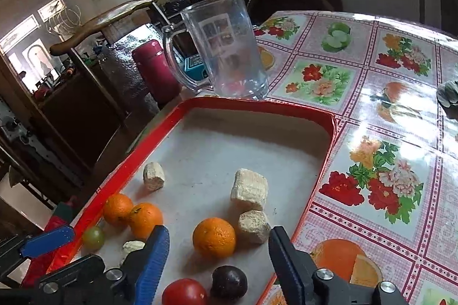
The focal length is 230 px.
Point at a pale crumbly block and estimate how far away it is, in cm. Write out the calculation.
Pixel: (251, 188)
Opposite edges: (245, 209), (254, 172)
Size in the image = sqrt((254 - 245)**2 + (209 - 172)**2) = 38 px
True size ~ 3.2 cm
Depth = focal length * true size / size in the image = 230 * 3.2 / 38 = 19.4 cm
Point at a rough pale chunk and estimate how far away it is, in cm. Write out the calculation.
Pixel: (152, 170)
Opposite edges: (150, 162), (156, 189)
Size in the image = sqrt((156 - 150)**2 + (189 - 162)**2) = 28 px
True size ~ 3.1 cm
Depth = focal length * true size / size in the image = 230 * 3.1 / 28 = 25.5 cm
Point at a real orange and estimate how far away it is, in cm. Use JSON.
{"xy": [144, 216], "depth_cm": 19.7}
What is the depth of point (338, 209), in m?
0.17
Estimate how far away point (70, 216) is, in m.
0.60
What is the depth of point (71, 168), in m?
1.07
